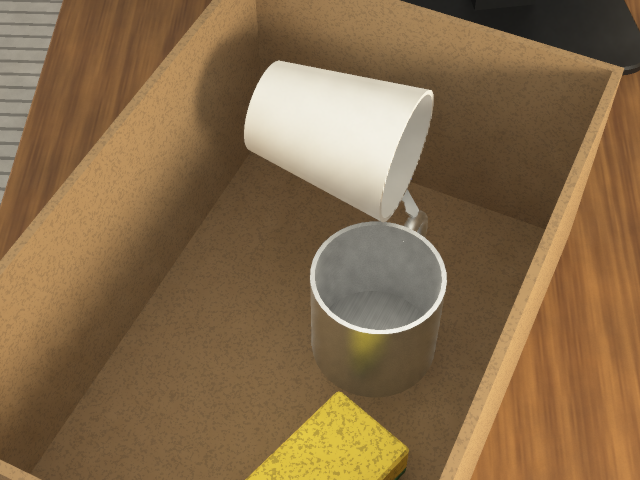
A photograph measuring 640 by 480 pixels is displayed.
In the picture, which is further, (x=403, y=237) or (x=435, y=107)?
(x=435, y=107)

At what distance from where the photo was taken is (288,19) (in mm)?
694

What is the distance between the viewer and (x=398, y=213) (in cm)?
75.1

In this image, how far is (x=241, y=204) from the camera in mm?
757

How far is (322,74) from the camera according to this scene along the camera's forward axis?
0.623 metres

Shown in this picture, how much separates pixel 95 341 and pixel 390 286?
0.675 ft

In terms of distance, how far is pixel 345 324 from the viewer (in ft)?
1.959

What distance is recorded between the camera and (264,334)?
2.257ft

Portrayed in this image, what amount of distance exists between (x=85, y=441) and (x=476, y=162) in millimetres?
335

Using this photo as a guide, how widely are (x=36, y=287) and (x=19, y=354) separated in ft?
0.136

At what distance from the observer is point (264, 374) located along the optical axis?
0.669 metres

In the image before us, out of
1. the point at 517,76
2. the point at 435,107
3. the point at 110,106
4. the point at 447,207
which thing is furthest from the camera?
the point at 110,106

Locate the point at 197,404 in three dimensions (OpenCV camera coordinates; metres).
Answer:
(-0.081, 0.109, 0.656)

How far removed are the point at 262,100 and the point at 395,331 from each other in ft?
0.545

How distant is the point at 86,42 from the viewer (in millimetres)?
871

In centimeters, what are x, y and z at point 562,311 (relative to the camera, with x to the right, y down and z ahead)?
(17.2, 5.1, 70.1)

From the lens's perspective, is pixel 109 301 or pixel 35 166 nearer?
pixel 109 301
